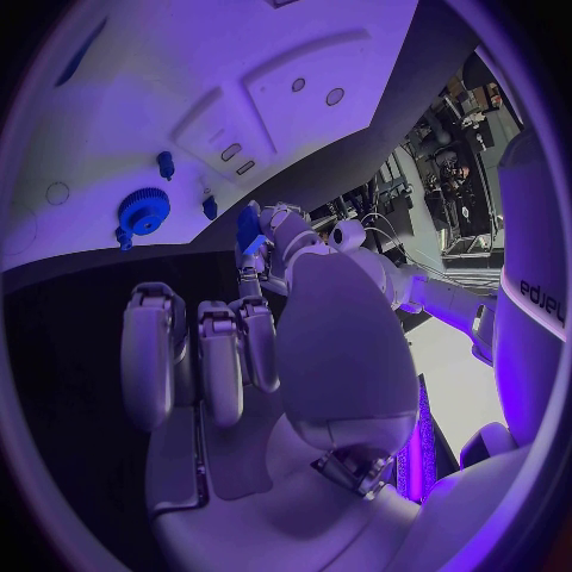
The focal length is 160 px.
(1) Say which is more distant from the camera: the surface at x=305, y=118 or the small blue peg at x=166, y=162.
Solution: the surface at x=305, y=118
(2) What distance separates the blue gear at x=143, y=213 from the camera?
Solution: 5.0in
(3) Which object, the surface at x=370, y=148 or the surface at x=302, y=147, has more distance to the camera?
Solution: the surface at x=370, y=148
(4) Please compute the straight-line distance between the blue gear at x=143, y=213 and the small blue peg at x=166, y=162.
Solution: 2.2in
(5) How far from the camera would you say the surface at x=160, y=269 is?
Solution: 12.1in
(6) The surface at x=262, y=165: less than 10in from camera?
Solution: yes
(7) What distance is the surface at x=247, y=166 from the camera at?
Solution: 7.1in
